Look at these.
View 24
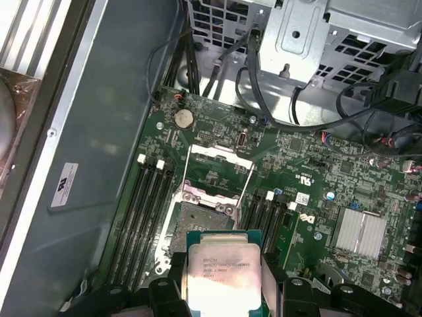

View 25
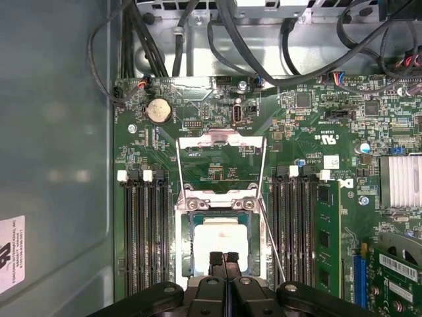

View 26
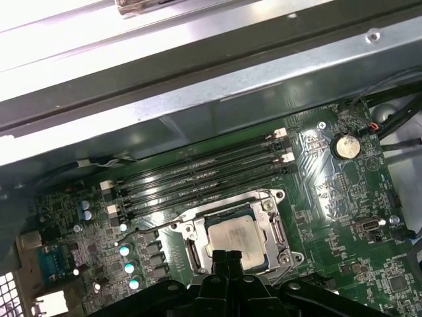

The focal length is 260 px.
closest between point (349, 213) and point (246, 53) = point (246, 53)
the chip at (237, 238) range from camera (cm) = 22
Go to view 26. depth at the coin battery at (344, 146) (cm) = 22
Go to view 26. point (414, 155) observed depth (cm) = 24
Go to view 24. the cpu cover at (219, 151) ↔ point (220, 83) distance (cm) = 8
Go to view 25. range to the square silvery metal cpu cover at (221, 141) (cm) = 22
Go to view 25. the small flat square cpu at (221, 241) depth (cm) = 21
